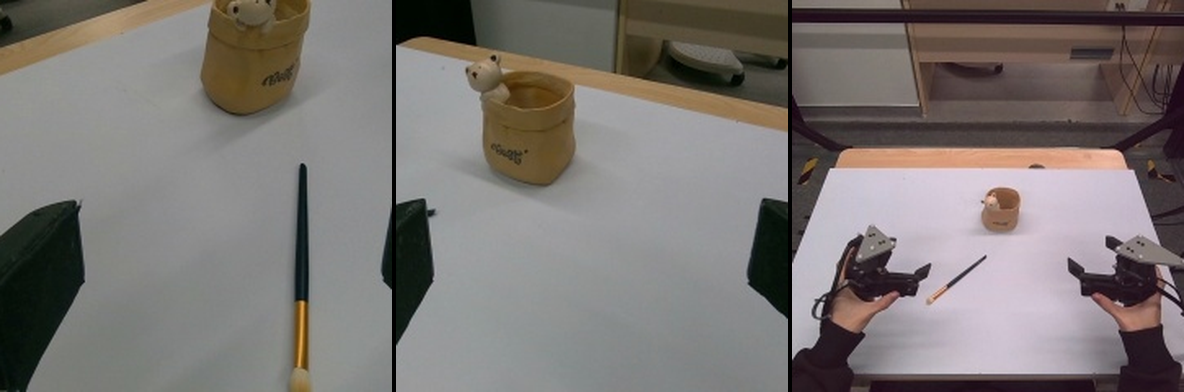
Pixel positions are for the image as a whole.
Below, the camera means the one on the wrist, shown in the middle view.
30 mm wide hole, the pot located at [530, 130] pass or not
no
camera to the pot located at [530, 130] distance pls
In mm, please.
283
